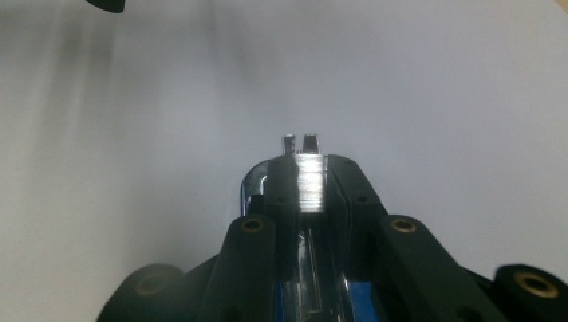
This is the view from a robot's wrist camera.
Out of the point at 180,236 and the point at 286,43, which is closer in? Use a full sentence. The point at 180,236 and the point at 286,43 differ in depth, and the closer of them is the point at 180,236.
depth from camera for the point at 401,203
Answer in meters. Use a full sentence. The estimated depth of the point at 401,203 from the camera is 0.148 meters.
In terms of distance to the camera, which is greater: the point at 374,39 or the point at 133,236? Use a full sentence. Of the point at 374,39 and the point at 133,236, the camera is farther from the point at 374,39.
What's the distance to the point at 499,116 from the camera position (meters)? Use a full sentence. The camera is separated from the point at 499,116 by 0.175 meters.
How far from the point at 133,236 is the point at 499,116 (meters)? Use a full sentence. The distance separating the point at 499,116 and the point at 133,236 is roughly 0.216 meters.
